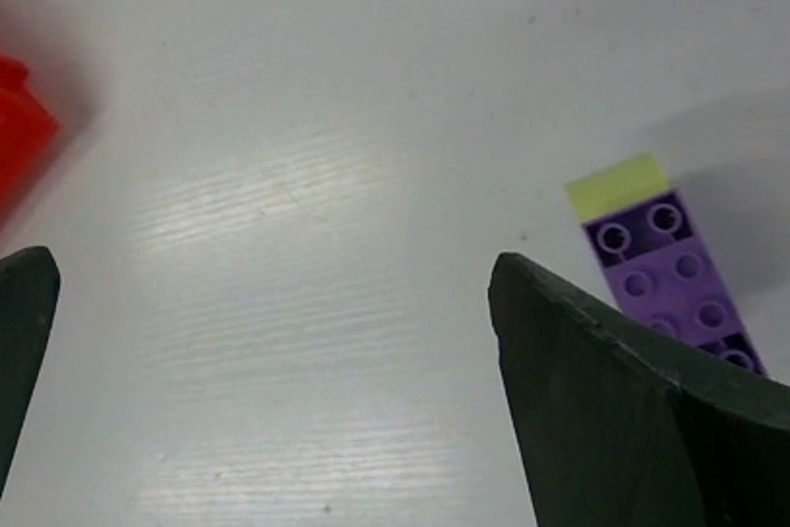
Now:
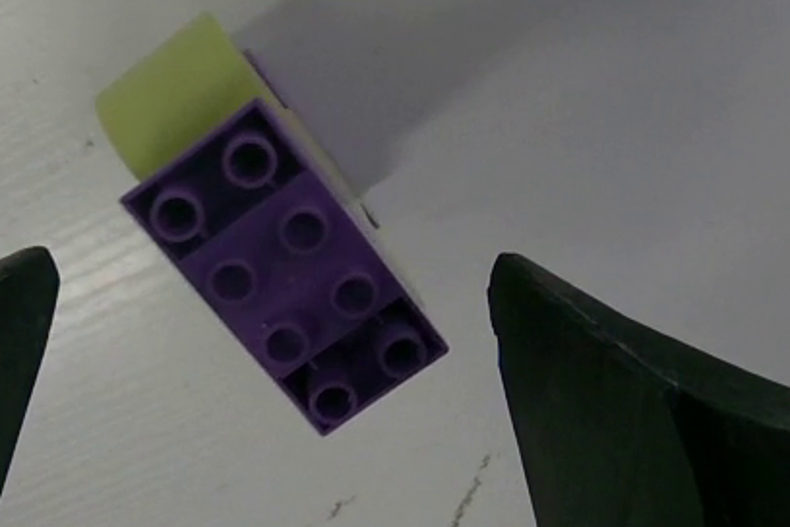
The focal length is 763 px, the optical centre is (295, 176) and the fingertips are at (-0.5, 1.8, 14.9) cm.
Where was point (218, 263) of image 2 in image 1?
[630, 272]
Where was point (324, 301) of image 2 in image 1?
[690, 313]
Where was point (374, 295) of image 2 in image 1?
[724, 318]
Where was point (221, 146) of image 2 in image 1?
[649, 207]
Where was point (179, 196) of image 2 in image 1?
[617, 227]
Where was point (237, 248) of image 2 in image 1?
[644, 266]
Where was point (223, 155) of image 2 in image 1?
[649, 212]
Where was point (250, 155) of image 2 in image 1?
[665, 215]
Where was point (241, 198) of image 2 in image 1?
[654, 239]
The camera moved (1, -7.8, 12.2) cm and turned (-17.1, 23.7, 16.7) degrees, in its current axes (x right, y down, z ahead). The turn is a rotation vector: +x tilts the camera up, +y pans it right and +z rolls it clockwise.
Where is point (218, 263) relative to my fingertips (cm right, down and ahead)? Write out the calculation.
In image 1: (630, 272)
Lens distortion: small
Without the rotation = (630, 272) rotated by (17.1, -23.7, -16.7) degrees = (280, -6)
Parallax in y = -6 − 263 = -269 px
Pixels from centre = -6 − 176 = -182 px
Depth = (focal length × move down − pixels from centre × move ahead) ÷ parallax = (763 × (-7.8) − (-182) × 12.2) ÷ (-269) = (-5951.4 − (-2220.4)) ÷ (-269) = -3731 ÷ (-269) = 13.9 cm
Right of the camera = (x − centre x) × depth ÷ focal length = (218 − 295) × 13.9 ÷ 763 = -1.4 cm
Down from the camera = (y − centre y) × depth ÷ focal length = (263 − 176) × 13.9 ÷ 763 = 1.6 cm
From the fingertips = (right, down, depth) − fingertips = (-1.4, 1.6, 13.9) − (-0.5, 1.8, 14.9) = (-0.9, -0.2, -1.0) cm
If I closed now, would that point be between the fingertips? yes
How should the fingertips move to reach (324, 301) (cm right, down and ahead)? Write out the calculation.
In image 1: (690, 313)
Lens distortion: small
Without the rotation = (690, 313) rotated by (17.1, -23.7, -16.7) degrees = (336, 17)
Parallax in y = 17 − 301 = -284 px
Pixels from centre = 17 − 176 = -159 px
Depth = (focal length × move down − pixels from centre × move ahead) ÷ parallax = (763 × (-7.8) − (-159) × 12.2) ÷ (-284) = (-5951.4 − (-1939.8)) ÷ (-284) = -4011.6 ÷ (-284) = 14.1 cm
Right of the camera = (x − centre x) × depth ÷ focal length = (324 − 295) × 14.1 ÷ 763 = 0.5 cm
Down from the camera = (y − centre y) × depth ÷ focal length = (301 − 176) × 14.1 ÷ 763 = 2.3 cm
From the fingertips = (right, down, depth) − fingertips = (0.5, 2.3, 14.1) − (-0.5, 1.8, 14.9) = (1.0, 0.5, -0.8) cm
If I closed now, would that point be between the fingertips? yes
